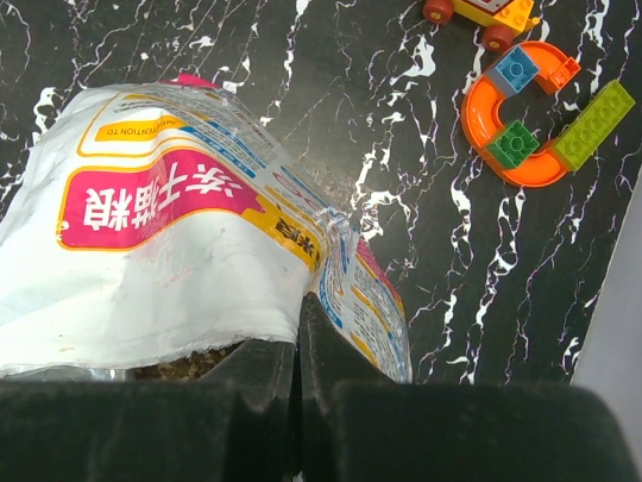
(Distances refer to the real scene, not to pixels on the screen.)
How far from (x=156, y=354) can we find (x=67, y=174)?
8.5 centimetres

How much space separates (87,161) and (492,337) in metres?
0.420

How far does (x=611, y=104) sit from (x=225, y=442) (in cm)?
54.0

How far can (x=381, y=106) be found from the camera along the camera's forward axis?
0.447 metres

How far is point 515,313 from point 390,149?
0.687 feet

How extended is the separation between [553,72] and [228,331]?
0.463 meters

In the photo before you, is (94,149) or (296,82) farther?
(296,82)

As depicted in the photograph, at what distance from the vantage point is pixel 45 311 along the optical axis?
0.507ft

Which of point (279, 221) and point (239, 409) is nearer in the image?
point (239, 409)

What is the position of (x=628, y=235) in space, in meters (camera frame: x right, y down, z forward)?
(0.320, -0.006, 0.493)

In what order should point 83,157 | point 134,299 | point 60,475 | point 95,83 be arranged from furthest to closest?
point 95,83, point 83,157, point 134,299, point 60,475

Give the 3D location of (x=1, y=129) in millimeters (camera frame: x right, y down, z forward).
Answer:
(-278, -97, 392)

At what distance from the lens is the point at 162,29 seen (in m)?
0.411

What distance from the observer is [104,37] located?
40.3 cm

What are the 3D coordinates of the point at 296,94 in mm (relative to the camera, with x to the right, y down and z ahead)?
(-23, -136, 433)

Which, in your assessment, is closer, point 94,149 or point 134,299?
point 134,299

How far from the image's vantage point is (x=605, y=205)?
1.607 feet

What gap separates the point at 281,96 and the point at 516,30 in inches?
8.99

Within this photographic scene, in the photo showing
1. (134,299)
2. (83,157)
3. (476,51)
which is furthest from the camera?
(476,51)

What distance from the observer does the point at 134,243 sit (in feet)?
0.520

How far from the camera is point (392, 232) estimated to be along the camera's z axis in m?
0.453

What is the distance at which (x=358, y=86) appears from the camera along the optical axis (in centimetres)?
44.2

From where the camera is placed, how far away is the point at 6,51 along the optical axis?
1.279 feet
